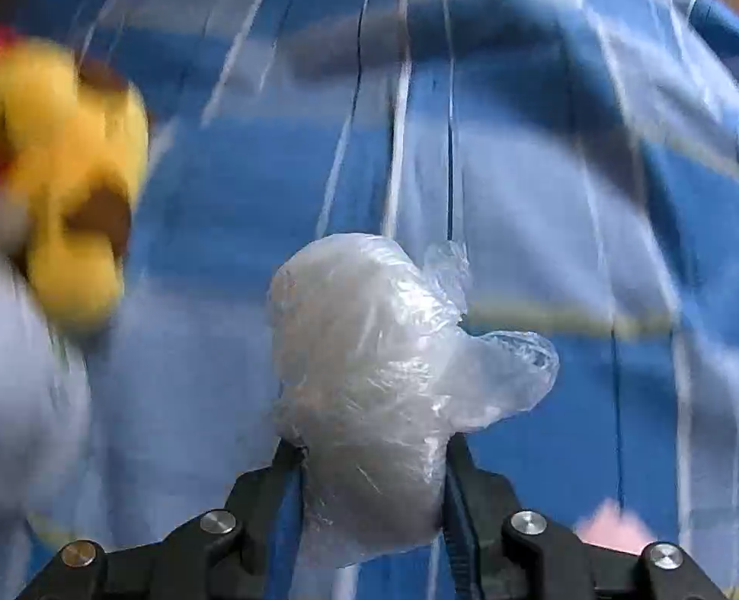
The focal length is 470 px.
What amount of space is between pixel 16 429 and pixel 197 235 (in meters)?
0.15

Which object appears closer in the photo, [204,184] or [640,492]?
[640,492]

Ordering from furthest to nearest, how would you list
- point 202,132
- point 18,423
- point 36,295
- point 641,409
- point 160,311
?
point 202,132
point 160,311
point 641,409
point 36,295
point 18,423

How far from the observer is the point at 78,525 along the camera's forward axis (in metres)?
0.18

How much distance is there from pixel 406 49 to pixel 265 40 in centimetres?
15.4

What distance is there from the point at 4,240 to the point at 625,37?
47.1 cm

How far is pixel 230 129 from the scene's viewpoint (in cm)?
31.4

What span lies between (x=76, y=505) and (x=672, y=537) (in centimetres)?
30.2

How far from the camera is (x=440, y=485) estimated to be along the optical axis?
0.294 ft

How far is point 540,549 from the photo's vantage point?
0.211ft

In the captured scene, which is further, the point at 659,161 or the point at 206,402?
the point at 659,161

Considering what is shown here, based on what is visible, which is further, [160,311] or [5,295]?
[160,311]

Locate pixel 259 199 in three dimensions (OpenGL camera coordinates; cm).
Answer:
(-6.7, 6.2, -27.7)

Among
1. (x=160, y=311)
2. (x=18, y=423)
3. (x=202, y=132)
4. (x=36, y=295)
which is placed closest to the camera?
(x=18, y=423)

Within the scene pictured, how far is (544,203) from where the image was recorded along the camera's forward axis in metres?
0.28

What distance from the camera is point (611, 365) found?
0.22 meters

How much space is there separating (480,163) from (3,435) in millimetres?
304

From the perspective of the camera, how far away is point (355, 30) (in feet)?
1.22

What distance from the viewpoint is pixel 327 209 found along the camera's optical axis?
0.27 meters

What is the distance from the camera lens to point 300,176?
286 mm

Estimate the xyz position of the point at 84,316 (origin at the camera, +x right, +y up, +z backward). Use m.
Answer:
(-0.144, -0.008, -0.205)

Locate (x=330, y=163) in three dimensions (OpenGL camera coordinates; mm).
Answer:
(-25, 88, -292)

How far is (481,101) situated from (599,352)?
8.14 inches
